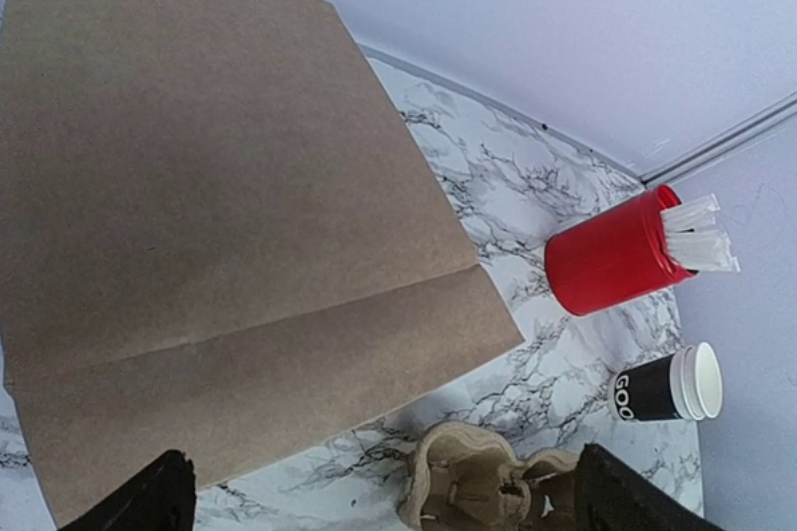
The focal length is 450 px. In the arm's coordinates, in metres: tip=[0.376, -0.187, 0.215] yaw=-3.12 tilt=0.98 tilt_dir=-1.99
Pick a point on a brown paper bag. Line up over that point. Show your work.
Brown paper bag: at (238, 272)
Going straight down, the gripper lands at: (266, 457)
Error right in the picture ≈ -0.015 m
Error up in the picture ≈ 0.077 m
Picture right, in the arm's axes = (cos(yaw), sin(yaw)) = (cos(-3.12), sin(-3.12)) = (-1.000, -0.022)
Picture up, in the arm's axes = (-sin(yaw), cos(yaw)) = (0.022, -1.000)
Move = error right × picture right + error up × picture up = -0.015 × (-1.000, -0.022) + 0.077 × (0.022, -1.000) = (0.017, -0.077) m
Goal = tip + move = (0.376, -0.187) + (0.017, -0.077) = (0.393, -0.264) m
Distance to move = √(0.017² + (-0.077)²) = 0.079 m
Lined up to begin with (within 0.02 m)? 0.079 ≥ 0.02, so no
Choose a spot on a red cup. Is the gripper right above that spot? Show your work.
Red cup: at (606, 261)
Going straight down, the gripper lands at: (266, 457)
Error right in the picture ≈ 0.354 m
Error up in the picture ≈ 0.166 m
Picture right, in the arm's axes = (cos(yaw), sin(yaw)) = (cos(-3.12), sin(-3.12)) = (-1.000, -0.022)
Picture up, in the arm's axes = (-sin(yaw), cos(yaw)) = (0.022, -1.000)
Move = error right × picture right + error up × picture up = 0.354 × (-1.000, -0.022) + 0.166 × (0.022, -1.000) = (-0.350, -0.174) m
Goal = tip + move = (0.376, -0.187) + (-0.350, -0.174) = (0.026, -0.361) m
Distance to move = √((-0.350)² + (-0.174)²) = 0.391 m
Lined up (within 0.02 m)? 0.391 ≥ 0.02, so no
